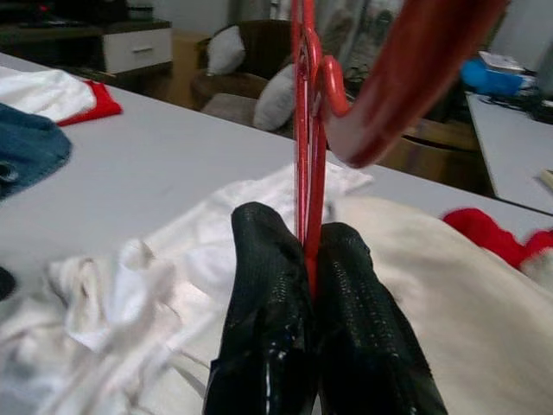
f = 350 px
The depth at point 439,234 is 23.0 centimeters.
The distance between the lens and point 27,119 is 49.0 centimeters.
Point 206,271 has a depth from the camera of 29.8 centimeters.
The distance of point 206,271 from point 147,193 is about 20.2 centimeters.
